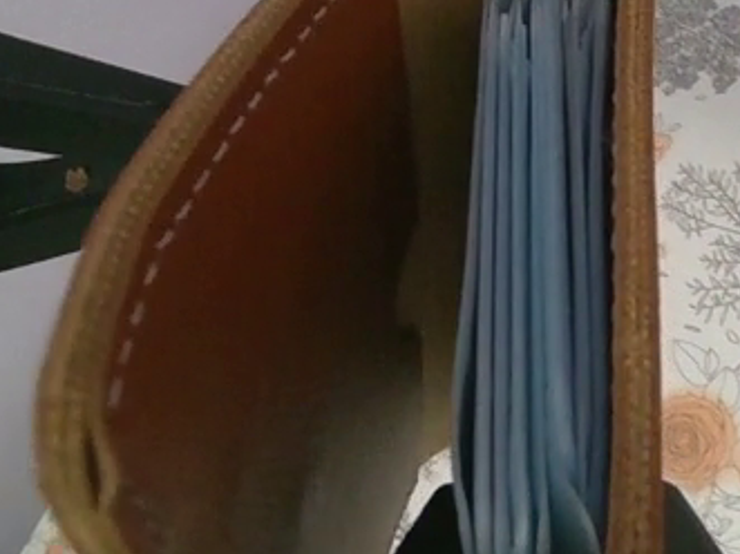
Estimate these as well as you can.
So how far away from us is the spot at pixel (667, 173) in this picture? (Unit: metres)
Answer:
0.435 meters.
Looking from the camera, how much further away is the spot at pixel (7, 450) than the spot at pixel (577, 300)? (Unit: metres)
Answer:
0.570 meters.
I need to know: is the spot at pixel (691, 356) nearer the camera than the spot at pixel (606, 195) is? Reply YES or NO.
Answer:
NO.
Depth reading at the spot at pixel (103, 501)? (Unit: metres)
Answer:
0.070 meters.
What depth would a depth sensor at the camera report for the spot at pixel (276, 52)? (Unit: metres)
Answer:
0.081 meters.
What's the length of the vector from the spot at pixel (667, 173) to the spot at pixel (276, 52)? (Unit: metres)
Answer:
0.385 meters.
